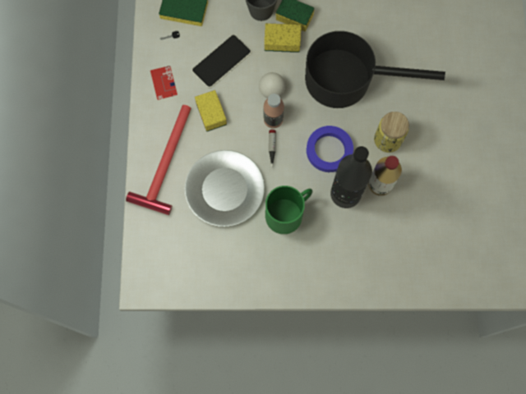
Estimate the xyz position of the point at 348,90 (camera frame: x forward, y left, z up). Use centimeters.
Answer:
(186.0, -21.6, 27.0)

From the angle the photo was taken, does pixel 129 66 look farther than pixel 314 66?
Yes

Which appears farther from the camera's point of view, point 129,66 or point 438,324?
point 129,66

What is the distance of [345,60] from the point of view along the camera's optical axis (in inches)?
74.12

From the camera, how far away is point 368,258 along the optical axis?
1746 mm

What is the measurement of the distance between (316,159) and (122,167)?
916 mm

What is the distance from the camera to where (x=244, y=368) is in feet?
7.536

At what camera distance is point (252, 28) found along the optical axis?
1912 millimetres

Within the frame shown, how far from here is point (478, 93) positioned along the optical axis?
6.108ft

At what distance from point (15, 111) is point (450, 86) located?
105.7 centimetres

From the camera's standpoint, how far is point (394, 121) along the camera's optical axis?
67.87 inches

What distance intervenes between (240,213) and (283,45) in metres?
0.447

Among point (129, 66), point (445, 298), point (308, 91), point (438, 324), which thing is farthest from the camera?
point (129, 66)

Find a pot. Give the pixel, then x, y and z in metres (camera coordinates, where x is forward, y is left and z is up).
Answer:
(348, 69), at (1.876, -0.220, 0.327)

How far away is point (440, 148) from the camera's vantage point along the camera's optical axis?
1821mm

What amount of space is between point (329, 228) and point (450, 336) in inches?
31.37

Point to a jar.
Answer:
(391, 131)

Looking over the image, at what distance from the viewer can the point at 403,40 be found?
1902mm

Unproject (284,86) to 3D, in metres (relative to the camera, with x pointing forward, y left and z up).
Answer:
(1.822, -0.054, 0.275)
